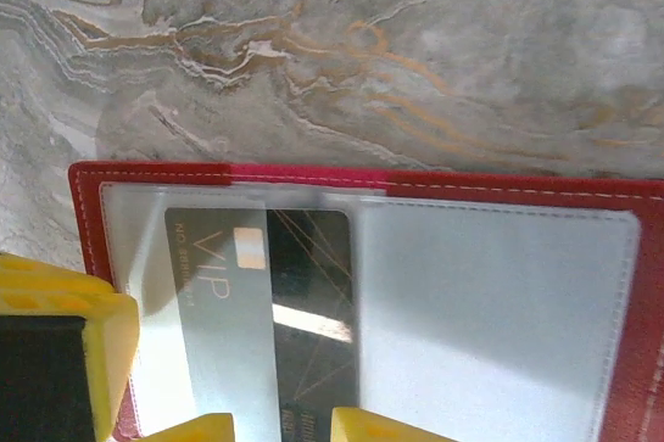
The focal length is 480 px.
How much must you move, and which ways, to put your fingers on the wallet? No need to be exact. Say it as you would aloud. Right forty-three millimetres, up sixteen millimetres and forward nineteen millimetres
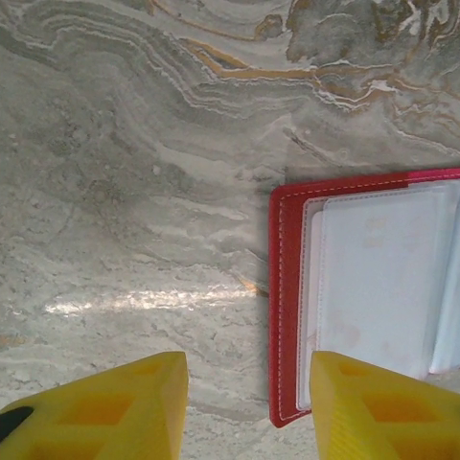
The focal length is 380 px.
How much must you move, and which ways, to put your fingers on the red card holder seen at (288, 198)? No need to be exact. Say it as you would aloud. Right fourteen millimetres, up twenty-six millimetres and forward fifty-two millimetres
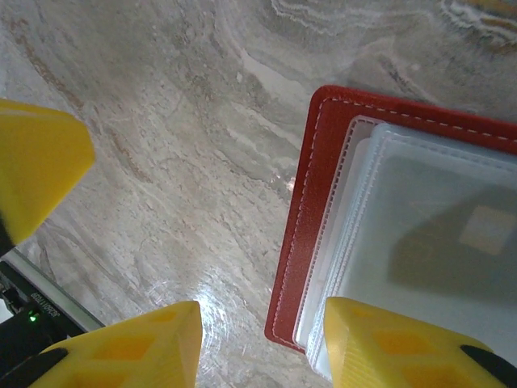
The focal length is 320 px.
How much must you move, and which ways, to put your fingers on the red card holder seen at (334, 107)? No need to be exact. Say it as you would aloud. Right nineteen millimetres, up fifty-seven millimetres and forward eighteen millimetres
